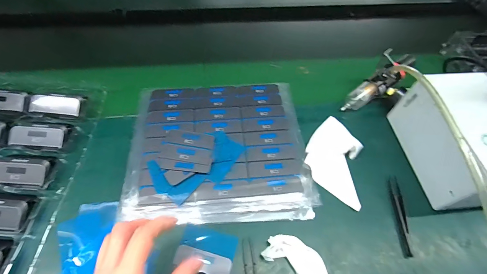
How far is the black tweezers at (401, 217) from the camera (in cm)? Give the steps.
Opposite edges: (392, 176), (408, 257)
Actual size across the line of sight: about 11.5 cm
Size in pixels = sqrt((408 - 392)^2 + (257 - 176)^2) = 83 px
Focal length: about 250 px
Depth = focal length * actual size / size in pixels = 250 * 11.5 / 83 = 34.6 cm
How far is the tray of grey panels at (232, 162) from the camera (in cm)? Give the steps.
Opposite edges: (119, 197), (319, 196)
Actual size across the line of sight: about 30.8 cm
Size in pixels = sqrt((319 - 119)^2 + (197 - 196)^2) = 200 px
Depth = focal length * actual size / size in pixels = 250 * 30.8 / 200 = 38.5 cm
